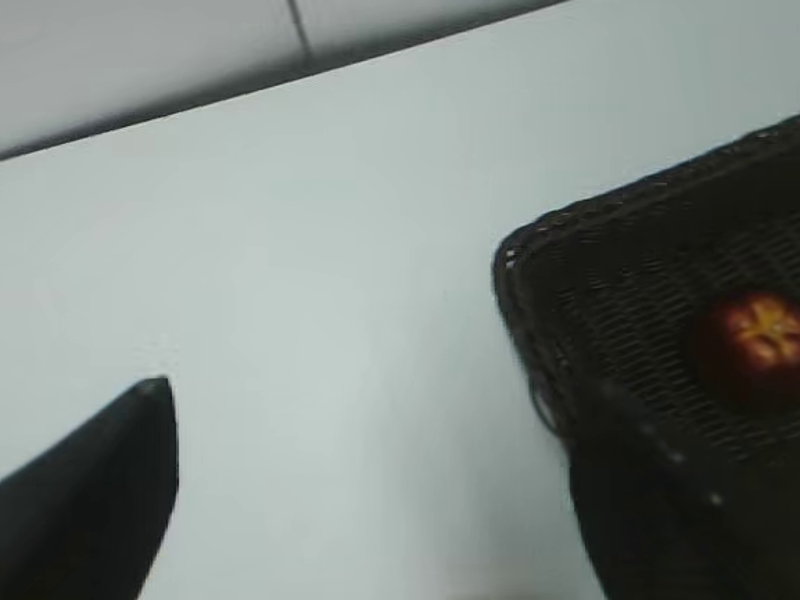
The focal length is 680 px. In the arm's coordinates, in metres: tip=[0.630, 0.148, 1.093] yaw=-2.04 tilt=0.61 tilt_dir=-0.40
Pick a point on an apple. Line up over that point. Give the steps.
Apple: pixel (752, 345)
Where the gripper would land: (387, 416)
Error right in the picture ≈ 0.205 m
Error up in the picture ≈ 0.041 m
Picture right, in the arm's axes = (cos(yaw), sin(yaw)) = (cos(-2.04), sin(-2.04)) = (-0.452, -0.892)
Picture up, in the arm's axes = (-sin(yaw), cos(yaw)) = (0.892, -0.452)
Move = error right × picture right + error up × picture up = 0.205 × (-0.452, -0.892) + 0.041 × (0.892, -0.452) = (-0.056, -0.201) m
New position = tip + move = (0.630, 0.148) + (-0.056, -0.201) = (0.574, -0.053) m
Length of the move = √((-0.056)² + (-0.201)²) = 0.209 m
Lined up to begin with (within 0.02 m)? 0.209 ≥ 0.02, so no
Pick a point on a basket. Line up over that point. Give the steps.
Basket: pixel (564, 247)
Where the gripper would land: (387, 416)
Error right in the picture ≈ 0.117 m
Error up in the picture ≈ 0.108 m
Picture right, in the arm's axes = (cos(yaw), sin(yaw)) = (cos(-2.04), sin(-2.04)) = (-0.452, -0.892)
Picture up, in the arm's axes = (-sin(yaw), cos(yaw)) = (0.892, -0.452)
Move = error right × picture right + error up × picture up = 0.117 × (-0.452, -0.892) + 0.108 × (0.892, -0.452) = (0.043, -0.153) m
New position = tip + move = (0.630, 0.148) + (0.043, -0.153) = (0.673, -0.005) m
Length of the move = √(0.043² + (-0.153)²) = 0.159 m
Lined up to begin with (within 0.02 m)? 0.159 ≥ 0.02, so no
